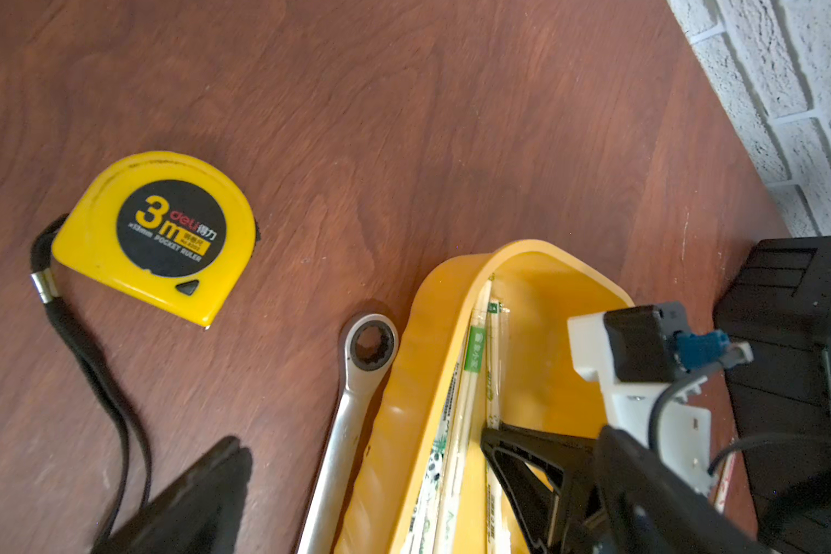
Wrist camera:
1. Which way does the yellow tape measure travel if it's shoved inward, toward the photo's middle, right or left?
Right
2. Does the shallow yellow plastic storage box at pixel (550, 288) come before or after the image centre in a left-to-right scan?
After
